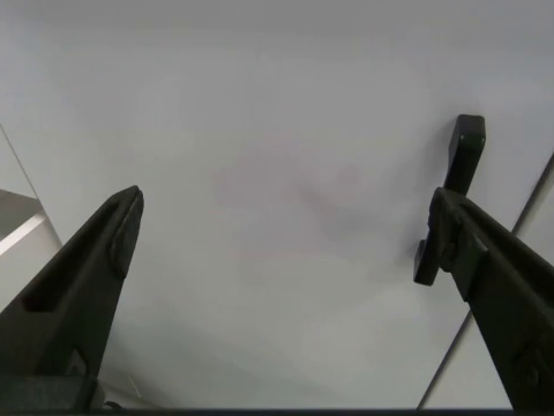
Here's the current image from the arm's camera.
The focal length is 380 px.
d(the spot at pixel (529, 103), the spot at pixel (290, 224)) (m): 0.155
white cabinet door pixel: (300, 173)
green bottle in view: NO.
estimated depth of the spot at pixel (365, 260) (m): 0.267
